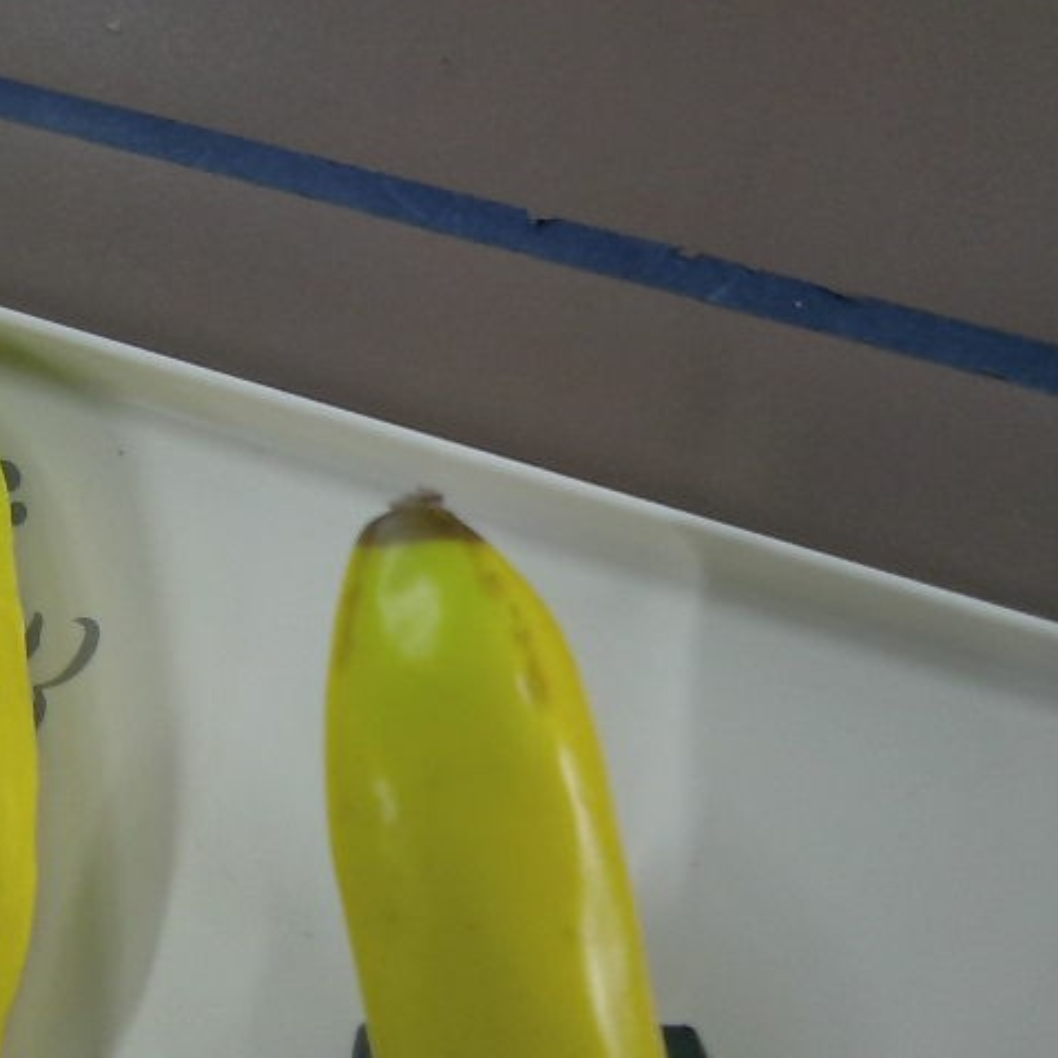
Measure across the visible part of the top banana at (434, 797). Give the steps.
True size ≈ 3.7 cm
Edges: (330, 819), (603, 763)
Size in pixels = sqrt((603 - 330)^2 + (819 - 763)^2) = 279 px
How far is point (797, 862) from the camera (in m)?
0.187
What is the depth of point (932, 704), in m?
0.188
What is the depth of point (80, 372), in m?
0.219
